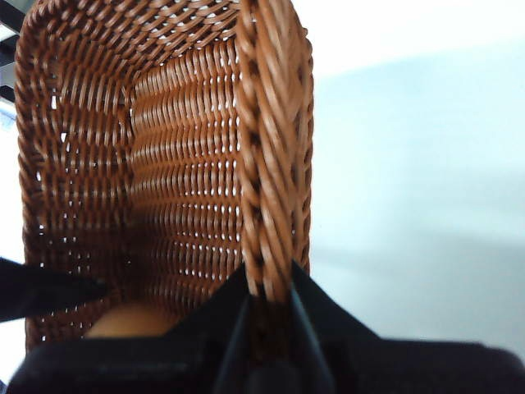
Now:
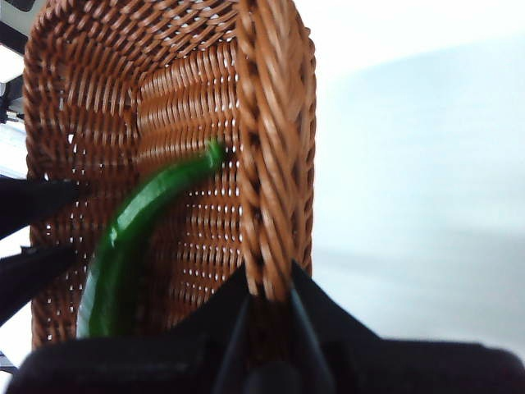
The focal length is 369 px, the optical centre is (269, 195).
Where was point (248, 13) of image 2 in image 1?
moved
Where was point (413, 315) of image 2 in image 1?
[417, 315]
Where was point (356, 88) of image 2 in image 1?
[360, 76]
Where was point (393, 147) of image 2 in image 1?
[398, 139]
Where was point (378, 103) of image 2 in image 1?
[383, 92]
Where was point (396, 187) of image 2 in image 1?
[401, 181]
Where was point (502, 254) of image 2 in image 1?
[513, 254]
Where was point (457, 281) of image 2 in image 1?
[465, 281]
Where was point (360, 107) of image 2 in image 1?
[364, 97]
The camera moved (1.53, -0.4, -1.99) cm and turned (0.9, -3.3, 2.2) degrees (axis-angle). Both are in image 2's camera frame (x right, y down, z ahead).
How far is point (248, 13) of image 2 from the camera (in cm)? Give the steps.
In image 1: it moved, so can't triangulate
Depth by eye ≈ 11.0 cm
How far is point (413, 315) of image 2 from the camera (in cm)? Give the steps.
In image 1: (417, 315)
Lens distortion: small
With the camera's turn undone = (417, 315) rotated by (-0.9, 3.3, -2.2) degrees = (448, 318)
Disparity in x = 448 − 413 = 35 px
Pixels from centre = 448 − 269 = 179 px
Depth = (focal length × move right − pixels from centre × move ahead) ÷ disparity = (369 × 1.53 − 179 × (-1.99)) ÷ 35 = (564.57 − (-356.21)) ÷ 35 = 920.78 ÷ 35 = 26.3 cm
